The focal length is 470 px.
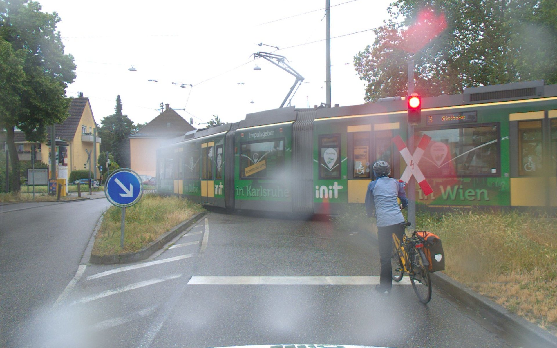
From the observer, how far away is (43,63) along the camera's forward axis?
28.9 m

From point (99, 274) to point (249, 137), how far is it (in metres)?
8.61

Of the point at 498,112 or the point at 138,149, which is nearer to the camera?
the point at 498,112

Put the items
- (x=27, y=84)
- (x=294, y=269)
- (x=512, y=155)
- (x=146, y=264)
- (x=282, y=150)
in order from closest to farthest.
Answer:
(x=294, y=269) → (x=146, y=264) → (x=512, y=155) → (x=282, y=150) → (x=27, y=84)

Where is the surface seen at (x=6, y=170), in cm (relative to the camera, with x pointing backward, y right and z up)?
(-3604, -2130, 2)

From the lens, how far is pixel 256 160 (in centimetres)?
1580

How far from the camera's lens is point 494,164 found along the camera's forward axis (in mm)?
11281

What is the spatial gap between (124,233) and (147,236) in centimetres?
114

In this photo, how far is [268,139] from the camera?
1529 centimetres

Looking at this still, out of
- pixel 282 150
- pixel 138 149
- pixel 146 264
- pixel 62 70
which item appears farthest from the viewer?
pixel 138 149

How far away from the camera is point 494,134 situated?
11.3 m

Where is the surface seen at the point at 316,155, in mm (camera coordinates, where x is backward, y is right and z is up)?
(-14006, 1000, 441)

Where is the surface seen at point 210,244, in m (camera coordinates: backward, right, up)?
(-8.88, -1.37, -1.31)

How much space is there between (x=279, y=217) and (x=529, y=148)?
7.83 meters

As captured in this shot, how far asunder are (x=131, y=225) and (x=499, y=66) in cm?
2728

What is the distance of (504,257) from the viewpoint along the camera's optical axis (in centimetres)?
673

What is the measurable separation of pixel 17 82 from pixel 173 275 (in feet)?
63.0

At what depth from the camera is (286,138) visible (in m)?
14.7

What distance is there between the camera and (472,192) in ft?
38.1

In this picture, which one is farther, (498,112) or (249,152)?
(249,152)

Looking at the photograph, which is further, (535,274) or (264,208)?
(264,208)

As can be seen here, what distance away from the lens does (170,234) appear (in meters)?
10.5

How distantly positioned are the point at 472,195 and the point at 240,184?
7.92 m
